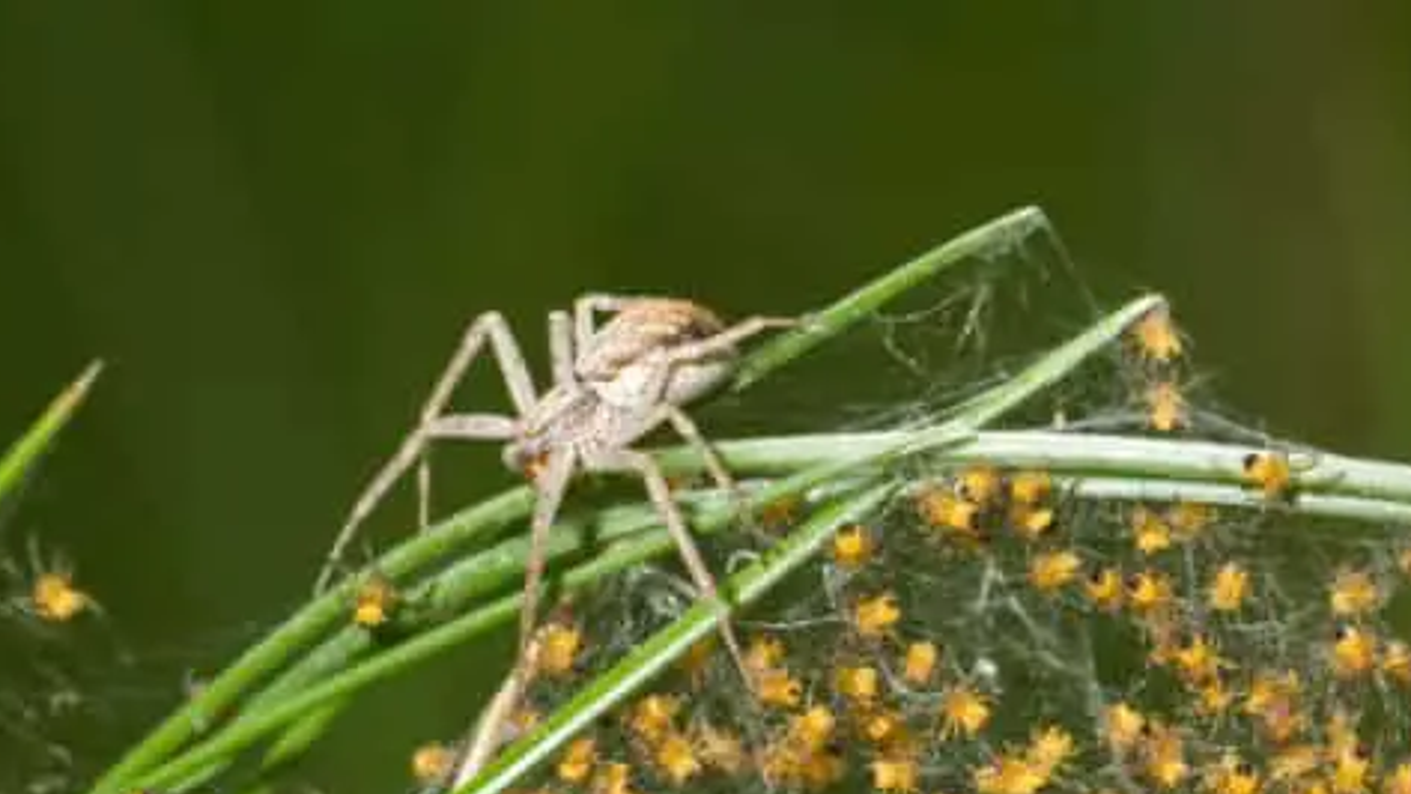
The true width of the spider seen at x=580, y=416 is 1.8cm.
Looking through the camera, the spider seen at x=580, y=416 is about 16.3cm away.
